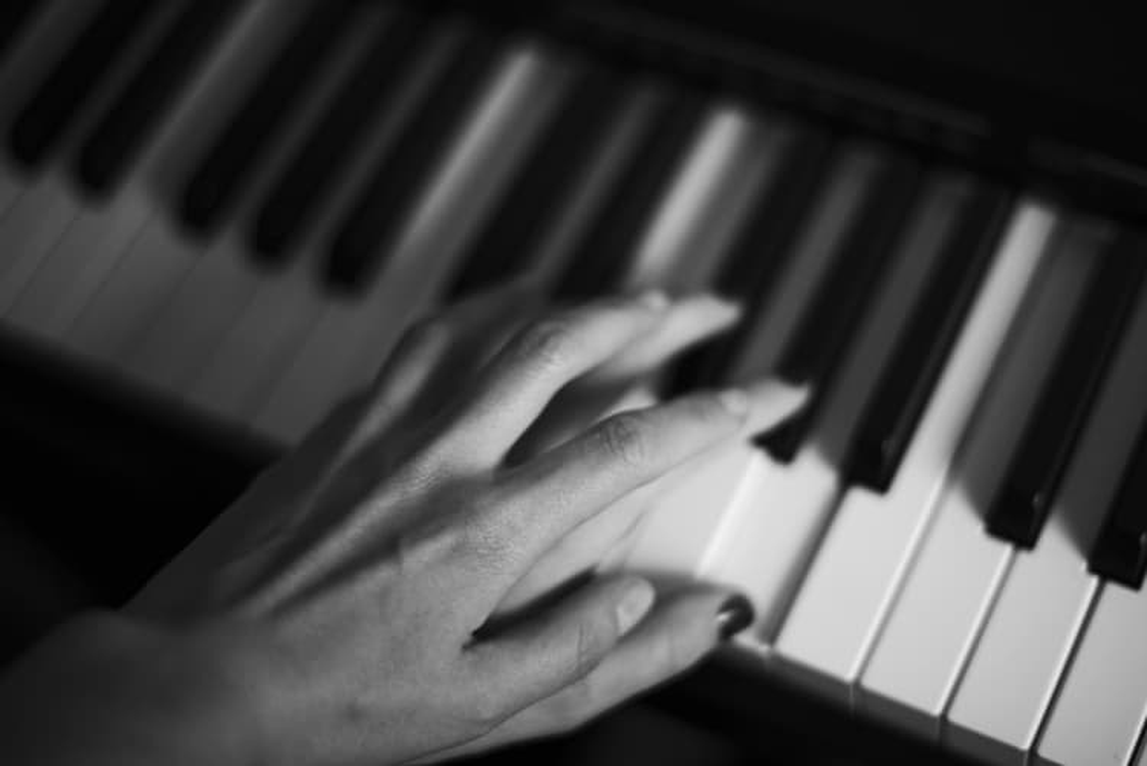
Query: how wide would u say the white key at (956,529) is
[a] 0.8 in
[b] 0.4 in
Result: [a]
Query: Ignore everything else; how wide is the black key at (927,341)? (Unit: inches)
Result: 0.5 in
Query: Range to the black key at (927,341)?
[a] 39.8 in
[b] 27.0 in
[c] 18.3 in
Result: [c]
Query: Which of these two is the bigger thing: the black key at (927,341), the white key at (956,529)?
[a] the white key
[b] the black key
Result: [a]
